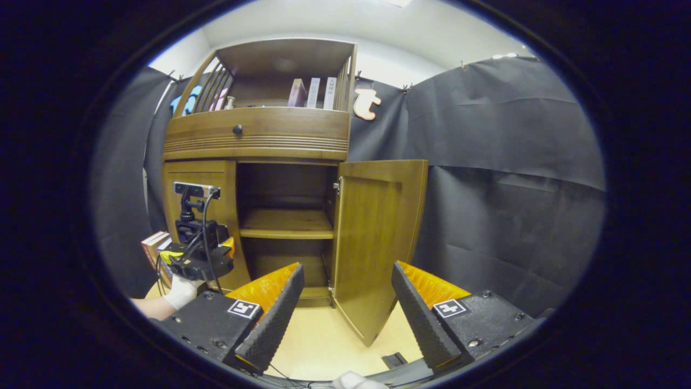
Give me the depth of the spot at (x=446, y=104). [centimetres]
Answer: Close to 74.8 centimetres.
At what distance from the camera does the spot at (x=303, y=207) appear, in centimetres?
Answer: Roughly 77.3 centimetres from the viewpoint.
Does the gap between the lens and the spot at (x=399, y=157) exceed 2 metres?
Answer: No
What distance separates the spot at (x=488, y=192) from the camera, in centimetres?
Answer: I'd estimate 58.2 centimetres.
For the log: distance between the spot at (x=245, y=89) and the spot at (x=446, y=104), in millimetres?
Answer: Around 1125 millimetres.
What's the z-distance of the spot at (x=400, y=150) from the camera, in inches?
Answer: 45.2 inches or so.
